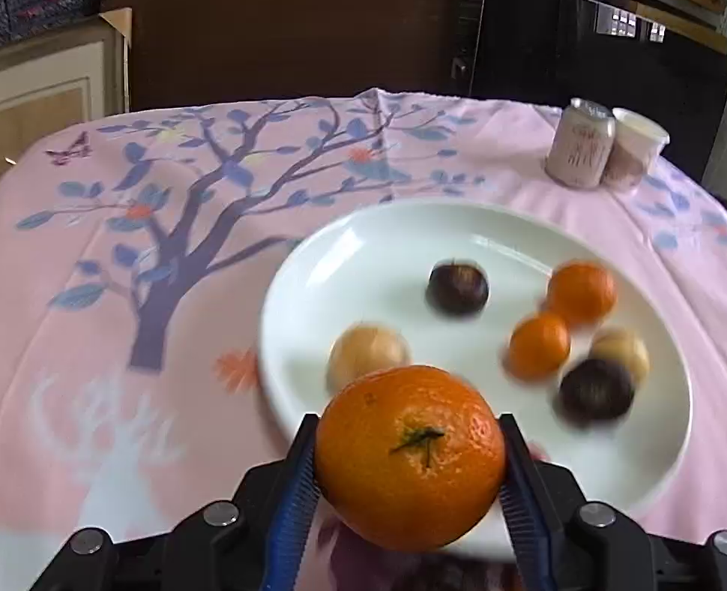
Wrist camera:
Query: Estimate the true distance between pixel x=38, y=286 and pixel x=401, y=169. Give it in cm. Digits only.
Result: 34.3
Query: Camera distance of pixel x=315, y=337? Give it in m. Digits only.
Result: 0.259
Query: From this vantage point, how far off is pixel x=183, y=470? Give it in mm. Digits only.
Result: 206
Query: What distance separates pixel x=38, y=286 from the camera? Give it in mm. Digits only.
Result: 286
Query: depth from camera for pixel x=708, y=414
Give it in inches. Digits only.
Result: 9.7
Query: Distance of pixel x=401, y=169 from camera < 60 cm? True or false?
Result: True.
